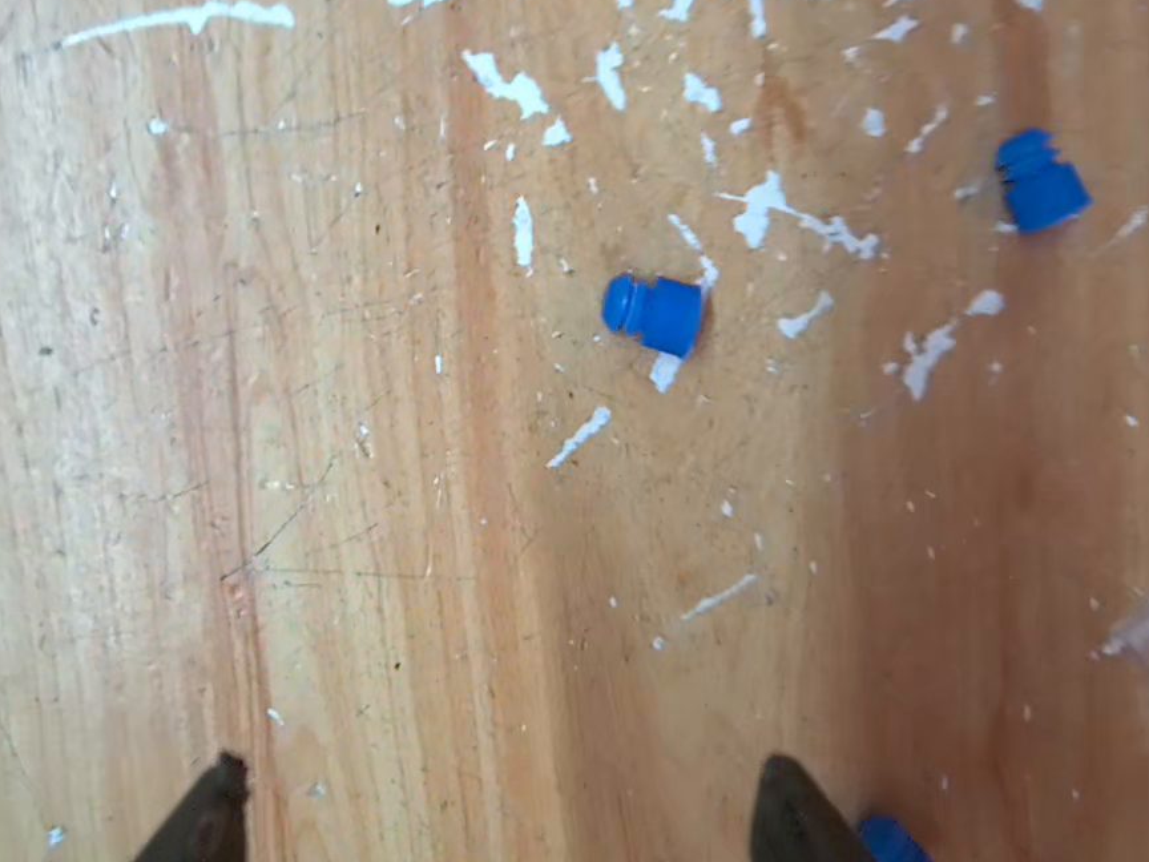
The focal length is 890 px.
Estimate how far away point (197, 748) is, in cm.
20.9
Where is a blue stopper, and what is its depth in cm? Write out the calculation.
Pixel: (1040, 184)
Endpoints: (1015, 136), (1059, 224)
Size in pixels = √((1059 − 1015)² + (224 − 136)²) = 98 px
Physical size ≈ 2.2 cm
Depth = focal length × physical size ÷ size in pixels = 890 × 2.2 ÷ 98 = 20.0 cm
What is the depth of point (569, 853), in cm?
22.0
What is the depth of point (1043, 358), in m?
0.227
